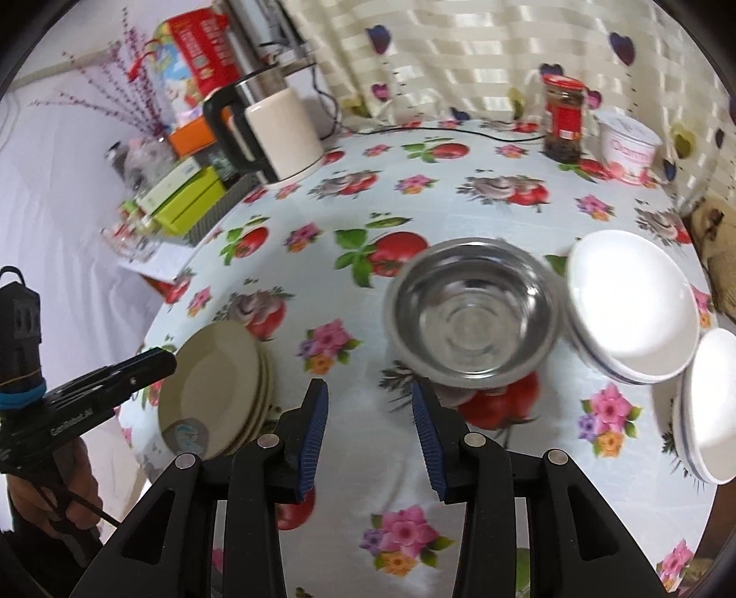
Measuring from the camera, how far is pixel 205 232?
500 mm

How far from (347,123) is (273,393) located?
0.586 metres

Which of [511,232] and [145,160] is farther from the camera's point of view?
[145,160]

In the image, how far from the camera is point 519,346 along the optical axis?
0.193 m

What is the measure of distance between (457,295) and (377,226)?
0.464 feet

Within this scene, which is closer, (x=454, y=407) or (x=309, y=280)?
(x=454, y=407)

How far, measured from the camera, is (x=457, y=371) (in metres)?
0.202

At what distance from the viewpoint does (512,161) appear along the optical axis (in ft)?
1.108

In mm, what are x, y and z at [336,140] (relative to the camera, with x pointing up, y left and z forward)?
(405, 72, 574)

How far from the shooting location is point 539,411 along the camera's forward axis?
0.164m

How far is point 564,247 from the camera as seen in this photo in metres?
0.229

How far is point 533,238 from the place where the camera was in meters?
0.248

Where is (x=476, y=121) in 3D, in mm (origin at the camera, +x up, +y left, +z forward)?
(380, -218, 438)

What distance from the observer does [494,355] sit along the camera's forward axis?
19.9 centimetres

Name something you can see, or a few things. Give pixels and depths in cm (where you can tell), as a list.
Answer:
- kettle [275,134]: 40.7 cm
- white bowls [633,308]
- steel bowl [471,310]: 22.7 cm
- white tub [628,142]
- red-lidded jar [563,120]: 25.1 cm

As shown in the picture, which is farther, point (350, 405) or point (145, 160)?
point (145, 160)

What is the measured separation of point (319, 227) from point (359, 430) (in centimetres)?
26.6

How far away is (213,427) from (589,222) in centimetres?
43.8
